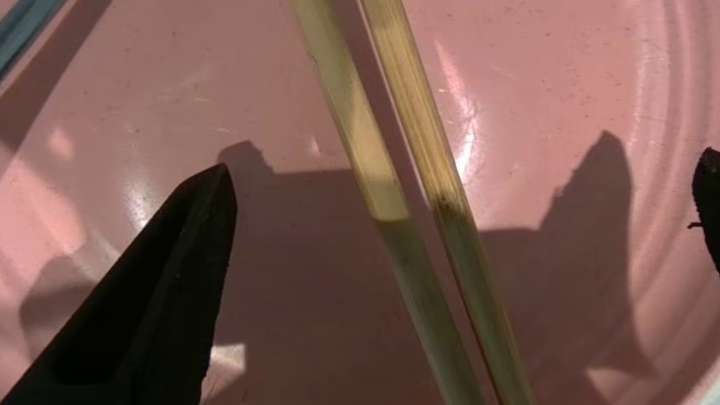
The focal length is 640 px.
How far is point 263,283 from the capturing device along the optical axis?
147mm

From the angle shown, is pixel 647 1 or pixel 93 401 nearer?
pixel 93 401

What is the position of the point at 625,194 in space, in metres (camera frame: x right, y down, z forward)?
(0.063, -0.002, 0.148)

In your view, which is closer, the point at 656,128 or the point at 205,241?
the point at 205,241

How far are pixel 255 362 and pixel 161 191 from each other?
4.4cm

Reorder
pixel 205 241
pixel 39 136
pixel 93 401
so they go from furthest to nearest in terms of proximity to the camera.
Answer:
pixel 39 136, pixel 205 241, pixel 93 401

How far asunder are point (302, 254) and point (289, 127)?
0.029 meters

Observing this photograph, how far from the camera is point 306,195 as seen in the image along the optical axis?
0.149m

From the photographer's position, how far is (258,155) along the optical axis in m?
0.148

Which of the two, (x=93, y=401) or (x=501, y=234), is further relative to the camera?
(x=501, y=234)

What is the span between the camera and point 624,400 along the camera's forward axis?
0.450 feet

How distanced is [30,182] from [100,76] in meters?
0.027

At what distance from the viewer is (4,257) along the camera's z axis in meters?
0.142

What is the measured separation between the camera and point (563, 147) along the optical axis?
0.151 meters

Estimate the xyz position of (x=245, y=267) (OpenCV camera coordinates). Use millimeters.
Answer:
(-26, 15, 147)

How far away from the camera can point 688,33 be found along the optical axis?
14.3 cm

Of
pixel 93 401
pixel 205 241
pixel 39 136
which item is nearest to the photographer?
pixel 93 401

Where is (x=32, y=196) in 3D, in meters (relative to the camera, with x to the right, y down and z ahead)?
(-0.070, -0.001, 0.145)

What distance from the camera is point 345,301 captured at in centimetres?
14.8

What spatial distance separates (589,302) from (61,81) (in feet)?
0.421

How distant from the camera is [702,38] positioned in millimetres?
142

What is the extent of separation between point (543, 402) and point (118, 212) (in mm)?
105

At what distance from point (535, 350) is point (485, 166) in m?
0.045
